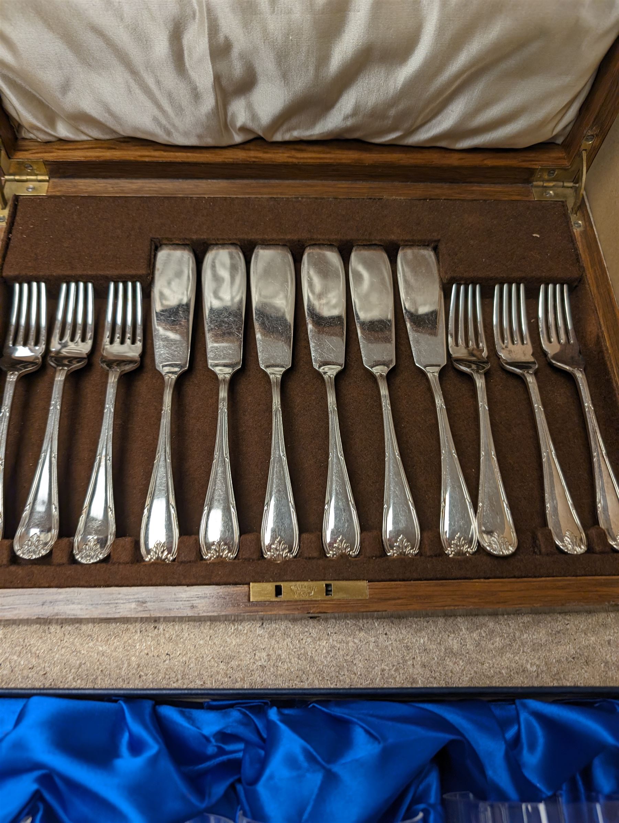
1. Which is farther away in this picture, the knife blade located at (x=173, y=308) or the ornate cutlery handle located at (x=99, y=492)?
The knife blade
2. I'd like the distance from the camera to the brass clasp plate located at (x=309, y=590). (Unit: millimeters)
355 mm
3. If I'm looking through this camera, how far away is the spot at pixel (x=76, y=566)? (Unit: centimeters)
35.4 cm
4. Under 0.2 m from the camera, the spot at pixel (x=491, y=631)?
No
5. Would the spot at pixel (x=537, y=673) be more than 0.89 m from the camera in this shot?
No
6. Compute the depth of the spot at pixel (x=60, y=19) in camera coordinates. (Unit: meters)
0.400 m
